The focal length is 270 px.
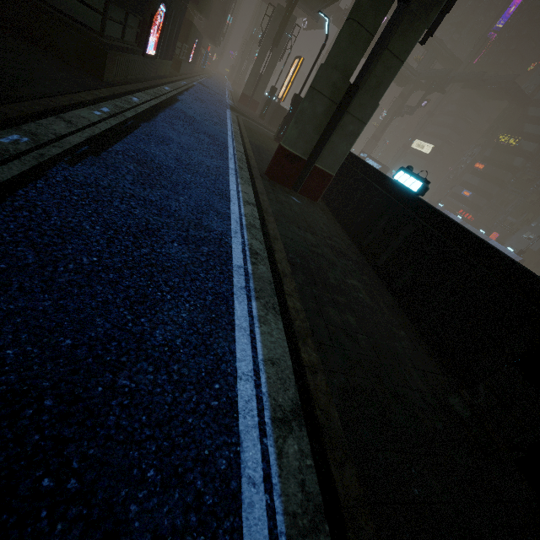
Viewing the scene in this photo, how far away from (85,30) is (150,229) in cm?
815

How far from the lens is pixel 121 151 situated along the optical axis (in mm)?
5137

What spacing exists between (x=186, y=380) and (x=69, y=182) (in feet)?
10.4

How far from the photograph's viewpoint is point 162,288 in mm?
2955

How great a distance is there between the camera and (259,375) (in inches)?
106

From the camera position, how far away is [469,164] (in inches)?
2547

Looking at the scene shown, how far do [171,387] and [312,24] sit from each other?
199 feet

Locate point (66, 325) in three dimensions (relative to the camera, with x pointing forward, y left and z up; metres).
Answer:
(2.14, 1.62, -0.44)

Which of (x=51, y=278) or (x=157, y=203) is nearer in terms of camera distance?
(x=51, y=278)

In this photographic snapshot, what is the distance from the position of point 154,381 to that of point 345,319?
10.2 ft

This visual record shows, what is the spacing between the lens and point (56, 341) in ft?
6.63

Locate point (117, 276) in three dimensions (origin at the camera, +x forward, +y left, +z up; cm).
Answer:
(278, 157, -7)

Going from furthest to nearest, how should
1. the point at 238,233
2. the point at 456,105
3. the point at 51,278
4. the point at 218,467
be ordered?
the point at 456,105, the point at 238,233, the point at 51,278, the point at 218,467

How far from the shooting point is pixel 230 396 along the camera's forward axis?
237 centimetres

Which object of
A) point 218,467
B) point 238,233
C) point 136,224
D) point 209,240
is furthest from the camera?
point 238,233

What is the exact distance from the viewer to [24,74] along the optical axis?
558 cm

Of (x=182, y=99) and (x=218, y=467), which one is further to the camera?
(x=182, y=99)

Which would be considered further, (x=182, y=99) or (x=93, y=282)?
(x=182, y=99)

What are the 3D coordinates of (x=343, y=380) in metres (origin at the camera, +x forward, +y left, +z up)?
(3.24, -0.88, -1.33)

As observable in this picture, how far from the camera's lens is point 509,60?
64.8m

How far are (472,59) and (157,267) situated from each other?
93.2 meters

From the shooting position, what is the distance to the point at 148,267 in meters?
3.10

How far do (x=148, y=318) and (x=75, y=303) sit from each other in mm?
603
